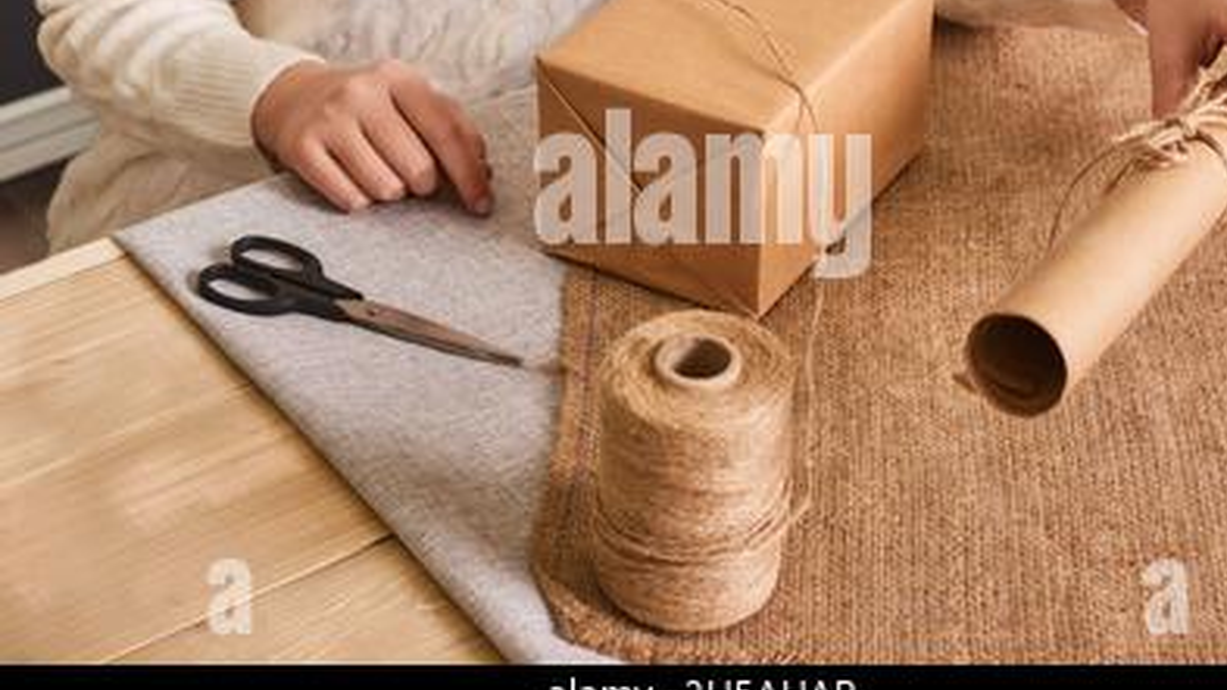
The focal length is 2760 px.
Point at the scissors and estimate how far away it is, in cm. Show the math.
Pixel: (323, 298)
Endpoints: (204, 270), (522, 363)
Size in pixels = √((522 − 204)² + (363 − 270)²) = 331 px
Physical size ≈ 17.4 cm
Depth = focal length × physical size ÷ size in pixels = 2760 × 17.4 ÷ 331 = 145.1 cm
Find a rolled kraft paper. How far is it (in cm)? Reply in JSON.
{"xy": [1119, 251], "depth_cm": 132.2}
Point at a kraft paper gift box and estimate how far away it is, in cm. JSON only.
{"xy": [732, 85], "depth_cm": 140.2}
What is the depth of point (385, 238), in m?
1.492
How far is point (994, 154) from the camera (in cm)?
159.3
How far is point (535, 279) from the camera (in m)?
1.468
